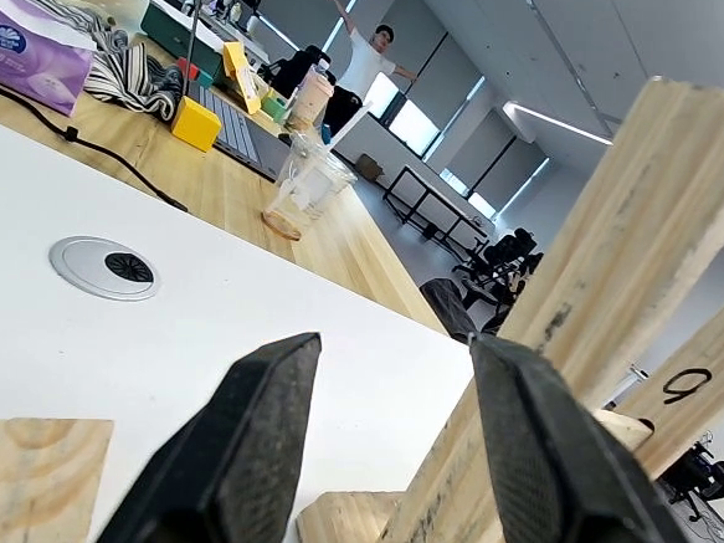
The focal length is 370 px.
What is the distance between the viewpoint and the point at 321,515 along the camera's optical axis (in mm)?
175

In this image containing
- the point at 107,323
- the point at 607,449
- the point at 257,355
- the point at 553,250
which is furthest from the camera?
the point at 107,323

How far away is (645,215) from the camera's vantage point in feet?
0.330

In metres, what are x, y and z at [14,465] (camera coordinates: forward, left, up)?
(0.128, 0.118, -0.066)

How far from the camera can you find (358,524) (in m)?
0.173

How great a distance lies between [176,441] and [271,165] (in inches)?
27.47

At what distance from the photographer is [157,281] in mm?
269

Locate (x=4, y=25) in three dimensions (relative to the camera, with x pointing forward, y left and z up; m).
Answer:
(0.385, 0.337, 0.231)

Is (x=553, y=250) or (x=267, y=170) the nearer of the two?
(x=553, y=250)

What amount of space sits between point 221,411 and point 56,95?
0.501 m

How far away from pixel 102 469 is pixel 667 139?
21.8 centimetres

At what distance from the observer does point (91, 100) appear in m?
0.487

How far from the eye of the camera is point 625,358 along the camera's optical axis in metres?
0.102

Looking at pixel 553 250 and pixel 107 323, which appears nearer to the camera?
pixel 553 250

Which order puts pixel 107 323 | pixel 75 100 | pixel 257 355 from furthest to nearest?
pixel 75 100 → pixel 107 323 → pixel 257 355

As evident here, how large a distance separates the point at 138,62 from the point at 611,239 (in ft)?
2.150

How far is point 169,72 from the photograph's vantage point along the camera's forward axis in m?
0.635

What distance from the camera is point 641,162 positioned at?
0.103m

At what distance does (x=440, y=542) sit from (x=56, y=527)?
0.136m

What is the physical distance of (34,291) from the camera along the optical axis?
207 millimetres

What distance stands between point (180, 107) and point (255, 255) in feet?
1.037

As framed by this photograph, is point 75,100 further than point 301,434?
Yes

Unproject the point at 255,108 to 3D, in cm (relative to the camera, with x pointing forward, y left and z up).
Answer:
(104.1, 27.4, 41.8)
